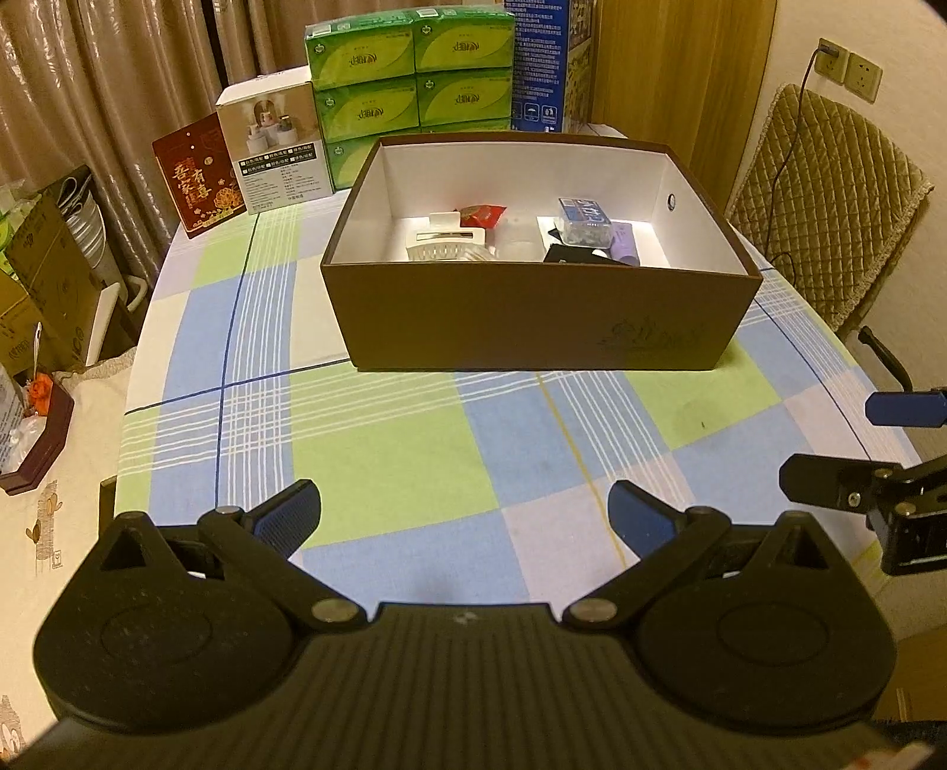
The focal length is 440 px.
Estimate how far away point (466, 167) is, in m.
0.471
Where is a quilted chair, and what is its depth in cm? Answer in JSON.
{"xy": [823, 202], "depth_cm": 63.6}
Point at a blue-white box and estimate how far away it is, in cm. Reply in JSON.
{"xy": [585, 221], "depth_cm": 44.4}
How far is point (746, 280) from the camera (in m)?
0.281
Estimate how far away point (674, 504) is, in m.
0.304
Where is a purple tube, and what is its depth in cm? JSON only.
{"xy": [625, 243], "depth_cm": 45.1}
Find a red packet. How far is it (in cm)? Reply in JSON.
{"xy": [483, 215], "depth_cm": 47.6}
